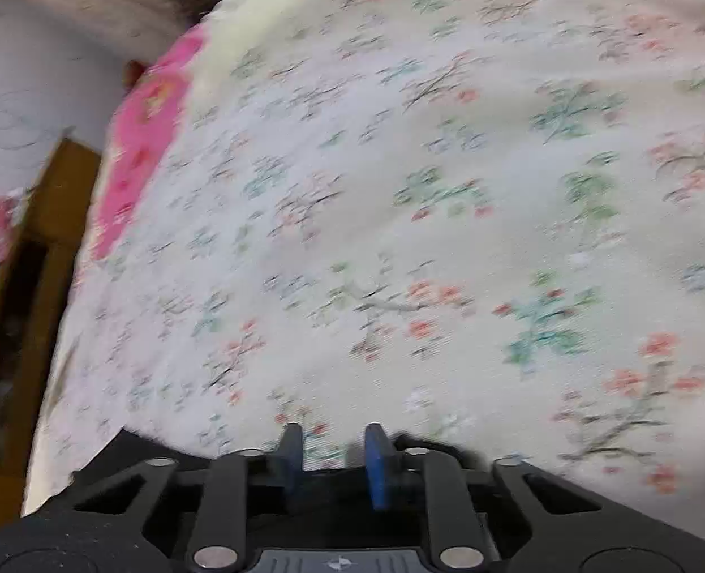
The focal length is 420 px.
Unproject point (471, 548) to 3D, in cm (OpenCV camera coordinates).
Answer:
(1.9, 4.0, 5.3)

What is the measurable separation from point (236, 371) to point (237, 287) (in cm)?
5.7

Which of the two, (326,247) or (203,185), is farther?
(203,185)

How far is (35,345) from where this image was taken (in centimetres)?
80.8

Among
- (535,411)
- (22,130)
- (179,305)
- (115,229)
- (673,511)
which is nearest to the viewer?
(673,511)

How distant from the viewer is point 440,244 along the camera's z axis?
178 mm

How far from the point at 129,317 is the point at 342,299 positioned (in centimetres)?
28.5

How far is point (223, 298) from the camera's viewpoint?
0.890ft

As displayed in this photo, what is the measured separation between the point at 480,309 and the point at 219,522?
123 mm

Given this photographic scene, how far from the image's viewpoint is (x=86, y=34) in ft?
5.378

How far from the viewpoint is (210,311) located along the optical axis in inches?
10.88

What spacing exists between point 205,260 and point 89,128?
187.1 cm

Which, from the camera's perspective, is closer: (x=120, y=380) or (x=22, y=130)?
(x=120, y=380)

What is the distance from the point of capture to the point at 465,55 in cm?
21.2

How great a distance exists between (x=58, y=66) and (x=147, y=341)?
2.072m

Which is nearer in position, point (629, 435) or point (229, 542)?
point (229, 542)

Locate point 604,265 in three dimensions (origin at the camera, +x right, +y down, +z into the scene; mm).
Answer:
(88, -9, 128)

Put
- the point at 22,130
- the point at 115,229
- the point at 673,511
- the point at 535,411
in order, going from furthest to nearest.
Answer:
the point at 22,130, the point at 115,229, the point at 535,411, the point at 673,511

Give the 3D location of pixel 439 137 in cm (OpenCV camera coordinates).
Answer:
(4.4, -7.7, 20.2)

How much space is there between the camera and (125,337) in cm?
37.0

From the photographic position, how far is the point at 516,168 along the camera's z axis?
167 mm

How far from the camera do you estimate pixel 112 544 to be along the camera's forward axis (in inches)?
1.90

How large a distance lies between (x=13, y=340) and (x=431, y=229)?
3.678 ft
